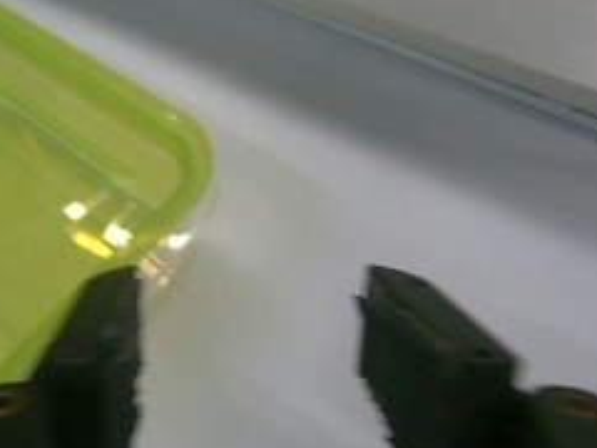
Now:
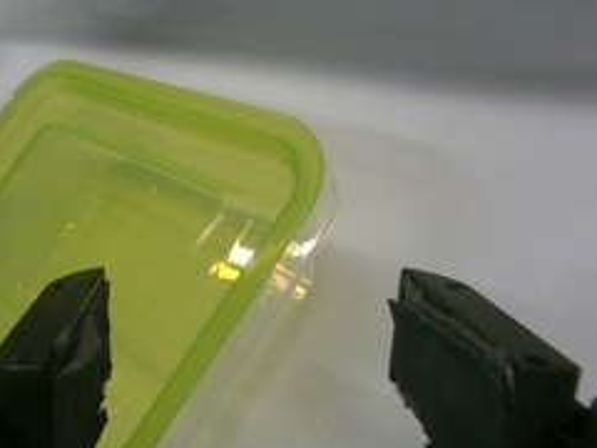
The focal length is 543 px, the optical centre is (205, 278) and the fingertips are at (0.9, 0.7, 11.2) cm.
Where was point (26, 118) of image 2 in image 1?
out of view
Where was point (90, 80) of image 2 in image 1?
out of view
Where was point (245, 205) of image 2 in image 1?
[130, 187]
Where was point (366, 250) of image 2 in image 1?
[232, 254]
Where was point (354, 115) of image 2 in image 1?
[244, 128]
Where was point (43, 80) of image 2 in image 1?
out of view
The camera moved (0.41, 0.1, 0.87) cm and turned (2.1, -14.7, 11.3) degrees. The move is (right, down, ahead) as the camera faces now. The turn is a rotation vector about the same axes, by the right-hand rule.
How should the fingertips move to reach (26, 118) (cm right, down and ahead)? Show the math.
Match in image 1: out of view, so can't triangulate
Estimated depth ≈ 21.8 cm
Right of the camera = (x − centre x) × depth ÷ focal length = (26 − 205) × 21.8 ÷ 543 = -7.2 cm
Down from the camera = (y − centre y) × depth ÷ focal length = (118 − 278) × 21.8 ÷ 543 = -6.4 cm
From the fingertips = (right, down, depth) − fingertips = (-7.2, -6.4, 21.8) − (0.9, 0.7, 11.2) = (-8.1, -7.1, 10.6) cm
Is that point where the fingertips would close? no
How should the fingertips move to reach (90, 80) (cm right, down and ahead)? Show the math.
Match in image 1: out of view, so can't triangulate
Estimated depth ≈ 20.7 cm
Right of the camera = (x − centre x) × depth ÷ focal length = (90 − 205) × 20.7 ÷ 543 = -4.4 cm
Down from the camera = (y − centre y) × depth ÷ focal length = (80 − 278) × 20.7 ÷ 543 = -7.5 cm
From the fingertips = (right, down, depth) − fingertips = (-4.4, -7.5, 20.7) − (0.9, 0.7, 11.2) = (-5.3, -8.2, 9.5) cm
Is that point where the fingertips would close? no
